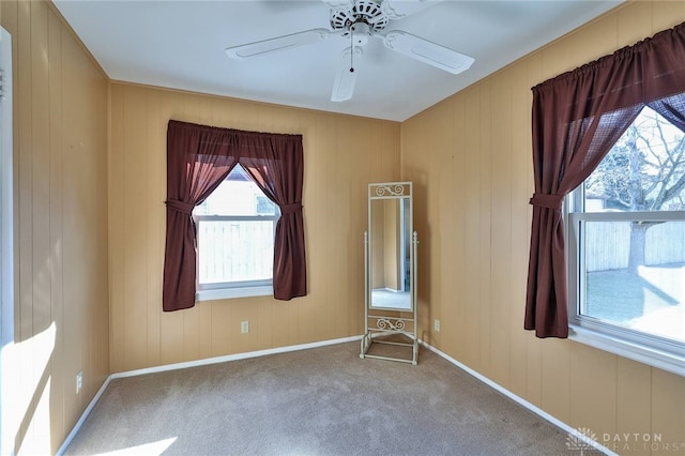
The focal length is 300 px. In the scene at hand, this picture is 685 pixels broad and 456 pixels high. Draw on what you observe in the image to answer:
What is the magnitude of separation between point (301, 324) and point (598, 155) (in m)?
2.82

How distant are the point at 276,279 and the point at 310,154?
1.36m

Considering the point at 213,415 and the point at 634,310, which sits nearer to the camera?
the point at 634,310

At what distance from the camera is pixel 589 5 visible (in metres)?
1.68

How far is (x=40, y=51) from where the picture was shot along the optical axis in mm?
1567

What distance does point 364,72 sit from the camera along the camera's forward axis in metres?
2.45

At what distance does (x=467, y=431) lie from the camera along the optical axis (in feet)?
6.36

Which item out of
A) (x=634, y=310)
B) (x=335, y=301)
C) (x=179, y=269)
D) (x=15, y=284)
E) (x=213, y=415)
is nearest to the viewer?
(x=15, y=284)

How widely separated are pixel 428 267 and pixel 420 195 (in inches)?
31.3

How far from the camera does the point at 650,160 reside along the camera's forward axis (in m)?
1.64

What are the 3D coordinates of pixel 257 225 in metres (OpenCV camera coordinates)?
(-0.87, -0.03, 3.12)

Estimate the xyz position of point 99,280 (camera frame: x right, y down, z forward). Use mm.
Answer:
(-1891, 411, 2365)

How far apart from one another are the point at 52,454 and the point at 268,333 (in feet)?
5.49

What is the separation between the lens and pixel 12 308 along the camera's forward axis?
1319 millimetres

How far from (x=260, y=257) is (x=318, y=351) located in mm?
1148

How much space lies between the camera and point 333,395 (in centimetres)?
236

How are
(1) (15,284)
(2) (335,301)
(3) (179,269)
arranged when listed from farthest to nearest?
(2) (335,301), (3) (179,269), (1) (15,284)

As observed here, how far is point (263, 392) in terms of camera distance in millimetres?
2406

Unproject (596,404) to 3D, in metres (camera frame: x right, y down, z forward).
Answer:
(1.50, 1.04, 1.79)

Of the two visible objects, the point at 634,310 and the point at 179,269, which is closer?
the point at 634,310

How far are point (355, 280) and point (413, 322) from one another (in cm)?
77

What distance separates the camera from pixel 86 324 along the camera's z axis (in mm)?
2121
